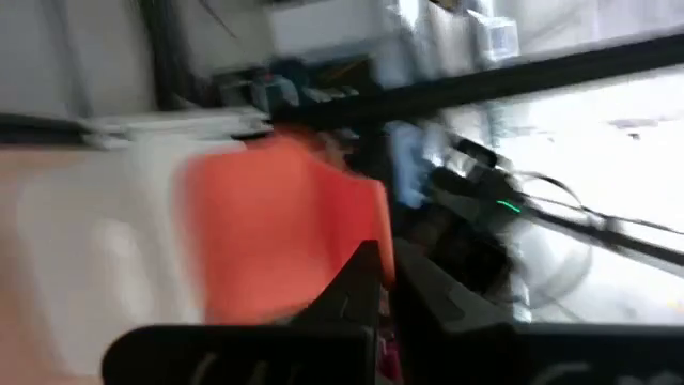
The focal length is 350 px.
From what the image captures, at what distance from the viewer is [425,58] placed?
15.127 ft

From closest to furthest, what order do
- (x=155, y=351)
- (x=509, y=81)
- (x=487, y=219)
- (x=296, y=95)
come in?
(x=155, y=351) < (x=487, y=219) < (x=509, y=81) < (x=296, y=95)

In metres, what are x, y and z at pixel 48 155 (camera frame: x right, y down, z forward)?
(-0.181, -0.024, 0.210)

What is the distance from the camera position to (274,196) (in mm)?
137

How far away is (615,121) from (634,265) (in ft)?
3.61

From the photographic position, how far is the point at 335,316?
60mm

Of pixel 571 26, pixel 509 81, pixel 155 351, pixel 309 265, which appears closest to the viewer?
pixel 155 351

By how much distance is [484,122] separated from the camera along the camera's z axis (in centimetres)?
372.7

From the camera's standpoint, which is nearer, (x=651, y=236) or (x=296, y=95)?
(x=651, y=236)

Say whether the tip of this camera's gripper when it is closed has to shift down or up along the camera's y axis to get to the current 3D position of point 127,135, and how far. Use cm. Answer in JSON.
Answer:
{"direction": "up", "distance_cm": 6.6}

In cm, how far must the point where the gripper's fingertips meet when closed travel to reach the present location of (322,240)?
3.5

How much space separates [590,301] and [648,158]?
4.691ft

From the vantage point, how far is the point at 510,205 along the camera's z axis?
0.972 ft

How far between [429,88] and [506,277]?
20.0cm

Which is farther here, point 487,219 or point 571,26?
point 571,26

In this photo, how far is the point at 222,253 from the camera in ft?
0.45

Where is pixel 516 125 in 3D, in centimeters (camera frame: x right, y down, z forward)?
(176.6, -70.4, 351.9)

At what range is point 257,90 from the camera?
228.7cm

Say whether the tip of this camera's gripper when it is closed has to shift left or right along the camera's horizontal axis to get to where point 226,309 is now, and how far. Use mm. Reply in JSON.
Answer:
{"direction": "left", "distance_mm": 58}

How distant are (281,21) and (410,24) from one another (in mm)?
1731

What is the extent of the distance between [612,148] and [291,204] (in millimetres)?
3245

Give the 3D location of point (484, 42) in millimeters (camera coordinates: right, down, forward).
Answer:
(1438, -1556, 3514)

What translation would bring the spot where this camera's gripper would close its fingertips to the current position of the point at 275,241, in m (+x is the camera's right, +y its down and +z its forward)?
(-0.038, 0.000, 0.030)

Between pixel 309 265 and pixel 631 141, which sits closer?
pixel 309 265

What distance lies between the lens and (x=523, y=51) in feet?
11.25

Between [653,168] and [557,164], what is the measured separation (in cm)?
83.3

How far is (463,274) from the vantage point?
0.31 m
